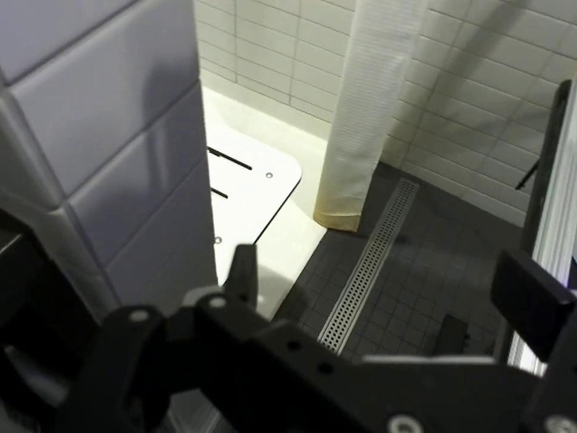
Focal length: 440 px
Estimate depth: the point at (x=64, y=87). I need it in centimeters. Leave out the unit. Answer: 20.7
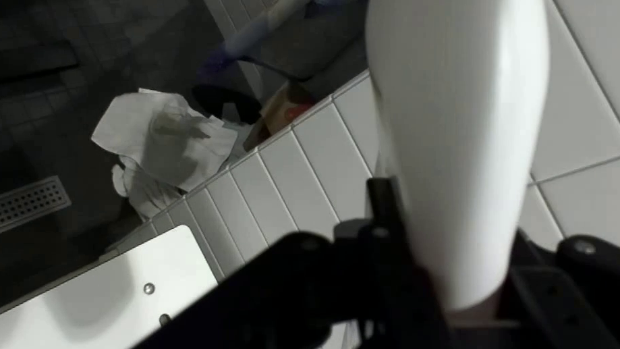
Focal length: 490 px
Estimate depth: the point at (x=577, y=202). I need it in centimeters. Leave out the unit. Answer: 36.5
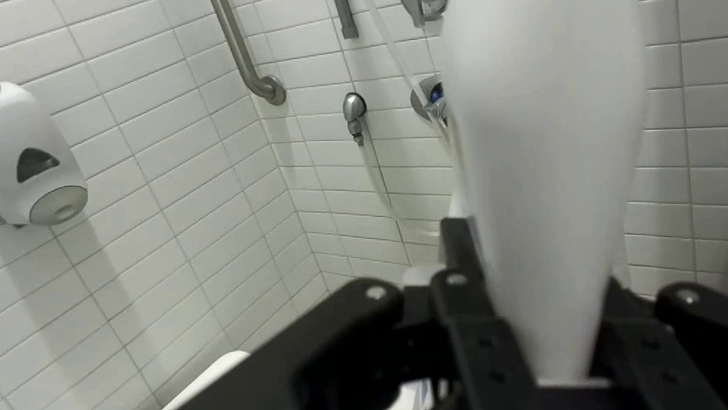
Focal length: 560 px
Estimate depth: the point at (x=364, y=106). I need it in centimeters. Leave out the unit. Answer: 132.3
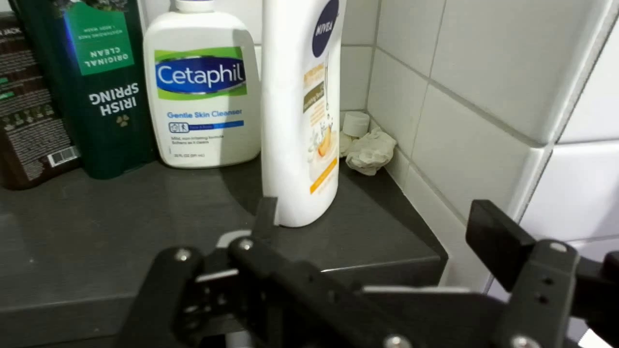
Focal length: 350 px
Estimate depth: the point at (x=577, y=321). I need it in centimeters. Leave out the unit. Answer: 29.1
